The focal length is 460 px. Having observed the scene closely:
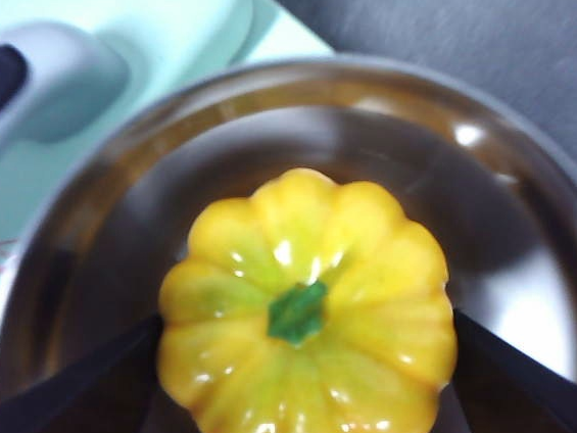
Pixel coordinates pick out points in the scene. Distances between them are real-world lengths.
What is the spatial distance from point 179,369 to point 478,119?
0.293 ft

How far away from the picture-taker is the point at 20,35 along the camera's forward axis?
0.123 m

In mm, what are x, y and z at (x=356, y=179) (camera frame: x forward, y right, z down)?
(134, 20, -11)

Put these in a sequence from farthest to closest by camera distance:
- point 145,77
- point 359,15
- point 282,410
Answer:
1. point 359,15
2. point 145,77
3. point 282,410

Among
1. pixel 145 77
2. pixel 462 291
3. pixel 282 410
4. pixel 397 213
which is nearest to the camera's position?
pixel 282 410

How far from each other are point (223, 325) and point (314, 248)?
27 millimetres

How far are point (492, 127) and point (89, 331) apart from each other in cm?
11.9

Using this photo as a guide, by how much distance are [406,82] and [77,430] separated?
0.330 feet

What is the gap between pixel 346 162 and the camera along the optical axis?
134mm

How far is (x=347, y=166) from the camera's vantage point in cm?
13.4

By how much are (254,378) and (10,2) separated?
152 millimetres

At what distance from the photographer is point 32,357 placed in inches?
4.57

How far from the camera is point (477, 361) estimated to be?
0.323 feet

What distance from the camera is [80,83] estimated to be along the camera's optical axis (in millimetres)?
137

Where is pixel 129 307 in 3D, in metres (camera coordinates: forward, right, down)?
(0.142, -0.048, 0.028)

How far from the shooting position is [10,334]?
0.359 feet

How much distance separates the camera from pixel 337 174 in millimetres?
135

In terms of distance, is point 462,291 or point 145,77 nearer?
point 462,291

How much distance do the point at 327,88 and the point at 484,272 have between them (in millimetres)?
67

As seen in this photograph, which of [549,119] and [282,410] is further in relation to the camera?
[549,119]

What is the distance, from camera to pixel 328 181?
11.5cm

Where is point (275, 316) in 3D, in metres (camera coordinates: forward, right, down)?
(0.101, -0.003, 0.022)

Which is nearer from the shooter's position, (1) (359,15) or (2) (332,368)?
(2) (332,368)
